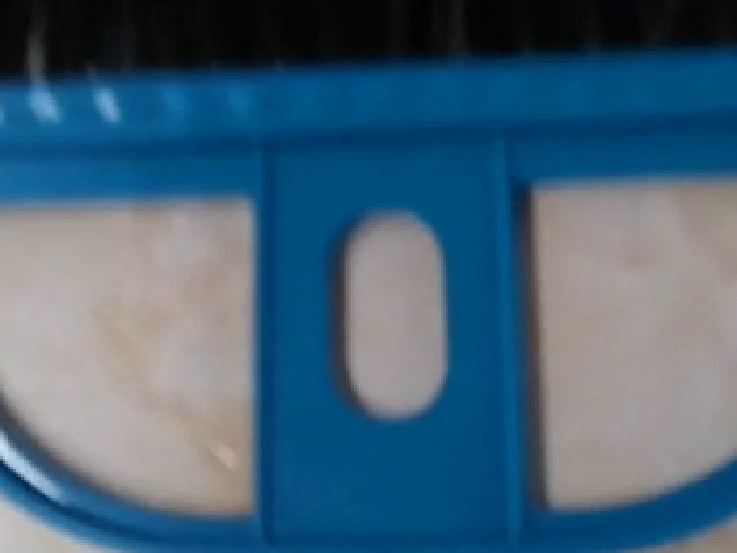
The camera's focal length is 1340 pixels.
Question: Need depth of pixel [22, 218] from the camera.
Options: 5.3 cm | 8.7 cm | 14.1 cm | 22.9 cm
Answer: 14.1 cm

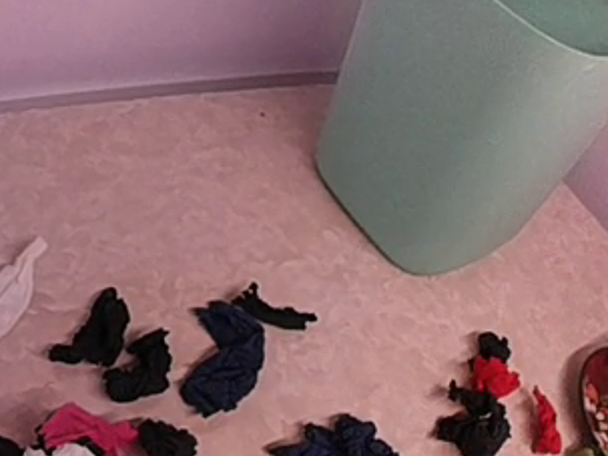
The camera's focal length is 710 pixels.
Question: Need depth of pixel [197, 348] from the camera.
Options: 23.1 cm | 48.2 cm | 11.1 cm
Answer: 48.2 cm

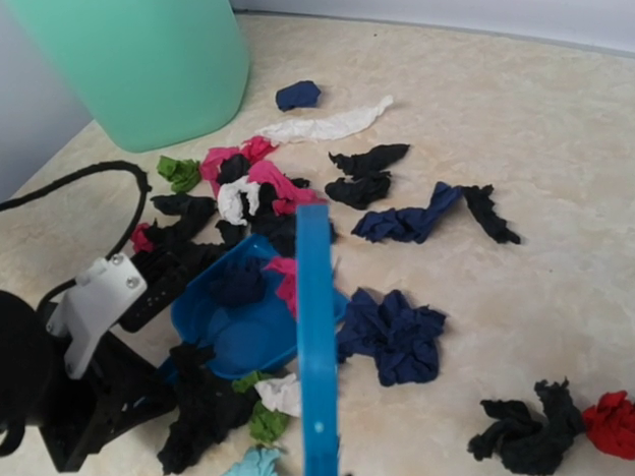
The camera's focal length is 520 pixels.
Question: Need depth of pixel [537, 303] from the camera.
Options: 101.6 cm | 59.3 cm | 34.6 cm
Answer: 34.6 cm

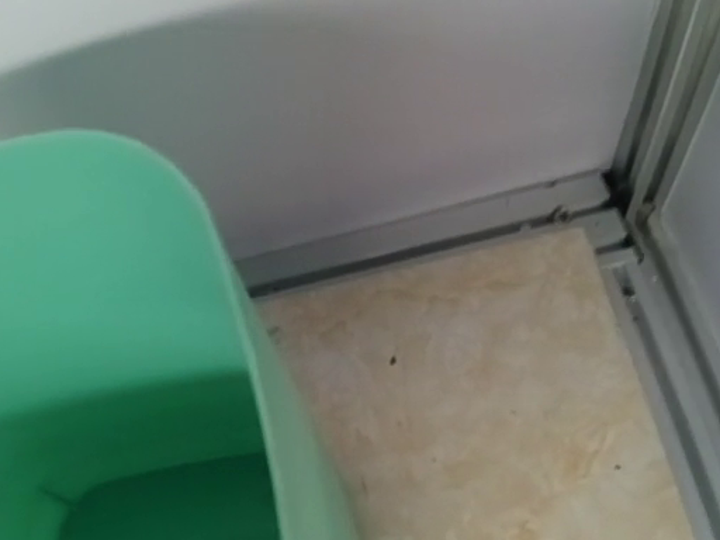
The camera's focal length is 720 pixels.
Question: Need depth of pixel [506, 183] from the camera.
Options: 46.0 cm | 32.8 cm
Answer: 46.0 cm

